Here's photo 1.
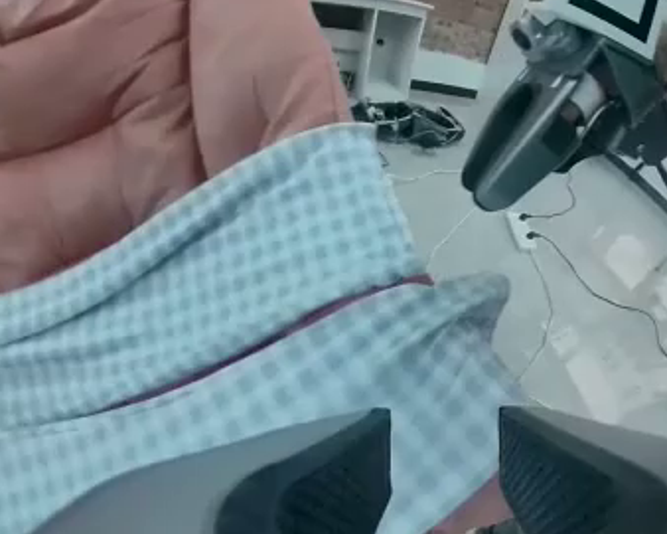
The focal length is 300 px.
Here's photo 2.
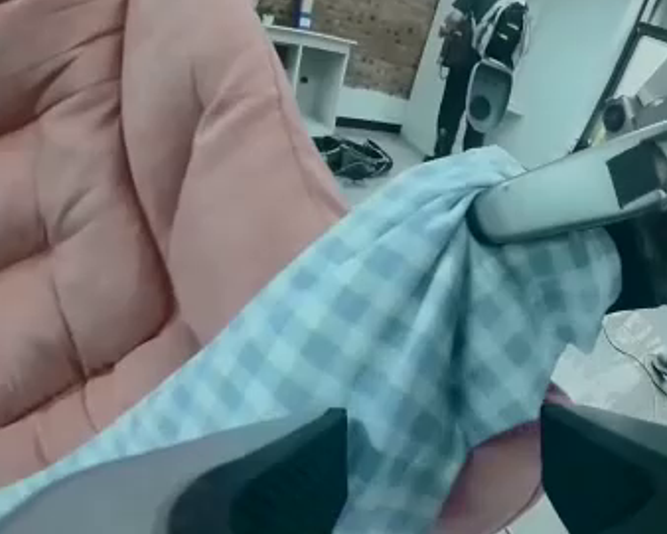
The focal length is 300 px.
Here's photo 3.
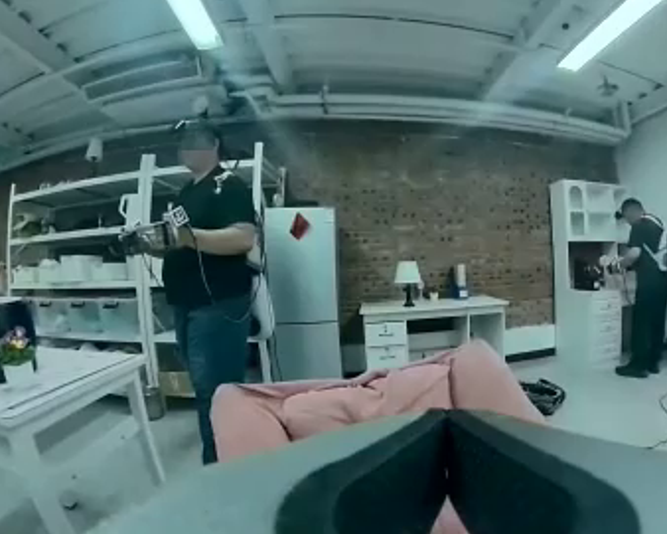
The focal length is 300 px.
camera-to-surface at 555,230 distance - 255 cm
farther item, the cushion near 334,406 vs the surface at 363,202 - The surface at 363,202
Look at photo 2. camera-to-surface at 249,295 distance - 21 cm
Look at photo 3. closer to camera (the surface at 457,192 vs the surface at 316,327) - The surface at 316,327
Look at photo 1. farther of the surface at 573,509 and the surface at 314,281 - The surface at 314,281
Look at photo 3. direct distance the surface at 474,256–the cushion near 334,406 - 261 cm
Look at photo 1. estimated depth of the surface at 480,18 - 191 cm
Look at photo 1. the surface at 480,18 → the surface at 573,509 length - 311 cm
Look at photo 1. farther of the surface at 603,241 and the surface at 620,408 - The surface at 603,241
